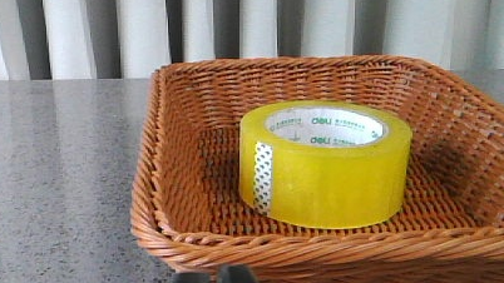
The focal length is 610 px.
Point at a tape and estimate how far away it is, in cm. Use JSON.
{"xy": [321, 163], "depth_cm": 36.2}
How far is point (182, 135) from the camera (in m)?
0.46
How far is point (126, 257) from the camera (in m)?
0.37
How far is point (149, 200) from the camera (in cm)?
29.4
